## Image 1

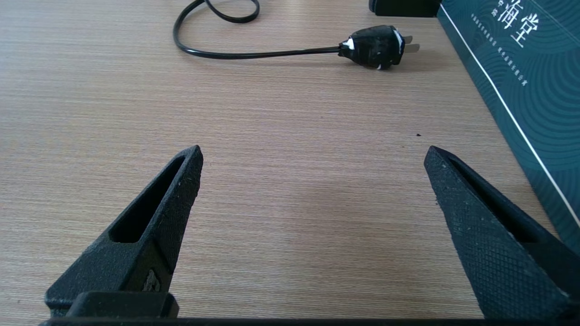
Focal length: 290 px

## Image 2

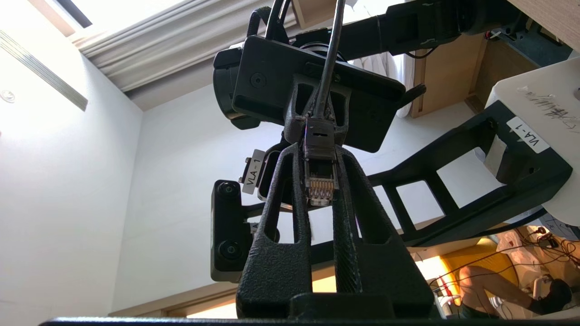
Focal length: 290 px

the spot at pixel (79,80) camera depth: 2.30 metres.
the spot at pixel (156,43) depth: 2.46 metres.
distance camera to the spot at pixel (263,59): 0.19 metres.
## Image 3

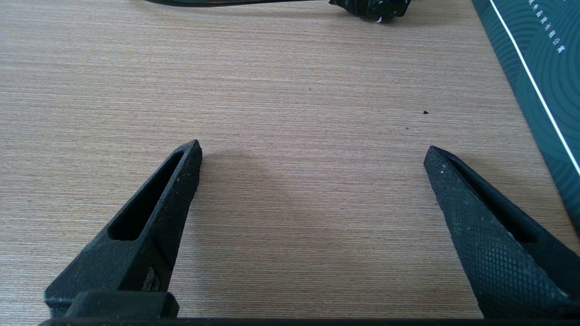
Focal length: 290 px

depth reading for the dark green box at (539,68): 0.15 metres.
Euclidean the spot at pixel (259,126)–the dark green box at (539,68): 0.14 metres.
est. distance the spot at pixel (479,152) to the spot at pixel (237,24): 0.15 metres.
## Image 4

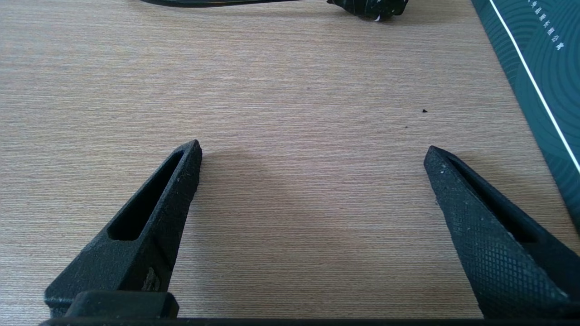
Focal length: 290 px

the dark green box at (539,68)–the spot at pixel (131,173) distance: 0.20 metres.
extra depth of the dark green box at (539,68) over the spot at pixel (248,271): 0.03 metres.
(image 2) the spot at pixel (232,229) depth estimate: 0.26 metres.
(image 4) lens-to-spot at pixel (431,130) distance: 0.15 metres.
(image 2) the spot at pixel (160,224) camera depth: 2.09 metres.
